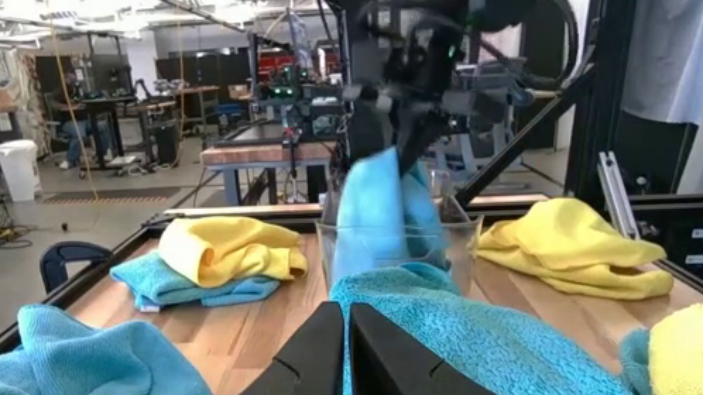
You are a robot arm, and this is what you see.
The lateral and vertical move bringing the gripper in line with the cloth at pixel 695,353 is 24.1 cm right and 11.0 cm down.
Along the gripper's pointing direction, the cloth at pixel 695,353 lies ahead of the fingertips by 15.7 cm.
